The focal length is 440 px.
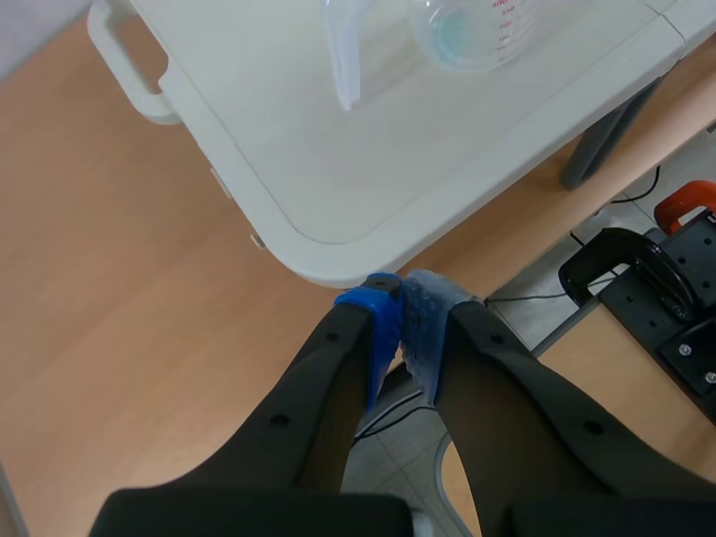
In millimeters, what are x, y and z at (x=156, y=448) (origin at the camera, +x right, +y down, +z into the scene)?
(-237, 197, 503)

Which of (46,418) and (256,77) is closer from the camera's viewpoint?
(256,77)

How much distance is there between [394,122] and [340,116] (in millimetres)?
35

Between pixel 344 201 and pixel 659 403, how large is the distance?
0.36m

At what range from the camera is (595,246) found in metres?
0.47

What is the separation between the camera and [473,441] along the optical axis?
0.09 meters

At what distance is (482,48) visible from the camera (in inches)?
10.69

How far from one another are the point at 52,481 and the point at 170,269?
285 millimetres

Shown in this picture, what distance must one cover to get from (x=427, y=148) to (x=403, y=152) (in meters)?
0.01

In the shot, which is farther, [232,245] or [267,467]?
[232,245]

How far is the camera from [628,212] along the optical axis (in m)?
1.12

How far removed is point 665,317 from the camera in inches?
16.15

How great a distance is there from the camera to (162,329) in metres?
0.54

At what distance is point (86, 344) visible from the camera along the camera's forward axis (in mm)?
547

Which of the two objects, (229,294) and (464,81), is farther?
(229,294)

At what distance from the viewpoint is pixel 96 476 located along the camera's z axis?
50.8 centimetres

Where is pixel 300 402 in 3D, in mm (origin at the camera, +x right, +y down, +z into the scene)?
(-10, 21, 74)

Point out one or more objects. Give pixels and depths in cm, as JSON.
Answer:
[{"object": "black clamp", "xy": [612, 248], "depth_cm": 44.6}, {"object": "empty jug", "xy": [470, 22], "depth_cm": 26.6}]
